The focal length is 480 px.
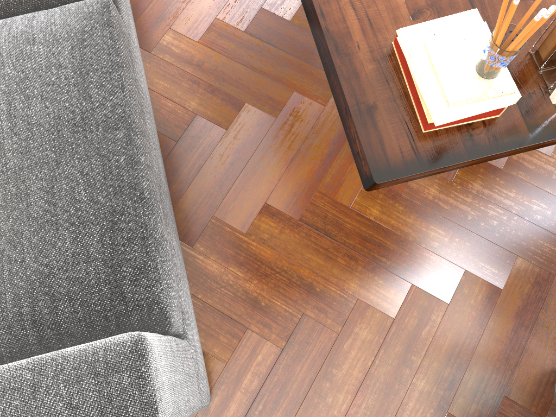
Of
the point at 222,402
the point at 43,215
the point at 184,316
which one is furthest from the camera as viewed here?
the point at 222,402

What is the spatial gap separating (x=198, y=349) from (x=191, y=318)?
98 millimetres

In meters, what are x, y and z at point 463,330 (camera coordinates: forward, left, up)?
(1.57, -0.61, -0.37)

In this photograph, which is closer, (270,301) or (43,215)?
(43,215)

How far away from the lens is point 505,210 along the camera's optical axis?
169 centimetres

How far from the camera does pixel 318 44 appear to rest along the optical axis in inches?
41.1

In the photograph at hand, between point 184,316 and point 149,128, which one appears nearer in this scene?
point 184,316

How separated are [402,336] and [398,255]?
0.27 m

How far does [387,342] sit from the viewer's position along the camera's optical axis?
1563mm

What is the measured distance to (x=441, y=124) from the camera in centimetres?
91

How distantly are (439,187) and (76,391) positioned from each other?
4.35 feet

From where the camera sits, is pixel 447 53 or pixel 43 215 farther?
pixel 43 215

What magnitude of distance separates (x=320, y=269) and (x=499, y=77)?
2.94 ft

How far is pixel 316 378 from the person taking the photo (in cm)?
153

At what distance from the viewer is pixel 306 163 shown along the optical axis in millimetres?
1749

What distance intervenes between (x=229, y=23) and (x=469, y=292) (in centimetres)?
136

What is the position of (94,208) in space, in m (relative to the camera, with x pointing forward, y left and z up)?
(1.30, 0.50, 0.03)

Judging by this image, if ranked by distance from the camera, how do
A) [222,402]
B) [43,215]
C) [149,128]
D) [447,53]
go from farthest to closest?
[149,128], [222,402], [43,215], [447,53]

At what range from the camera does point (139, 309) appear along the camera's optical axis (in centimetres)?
124

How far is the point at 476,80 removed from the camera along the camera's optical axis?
0.90 meters

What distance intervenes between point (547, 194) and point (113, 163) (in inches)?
57.5

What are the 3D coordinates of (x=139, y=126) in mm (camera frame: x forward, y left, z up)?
(1441, 414, 278)

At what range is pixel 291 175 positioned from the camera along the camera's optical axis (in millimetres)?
1736
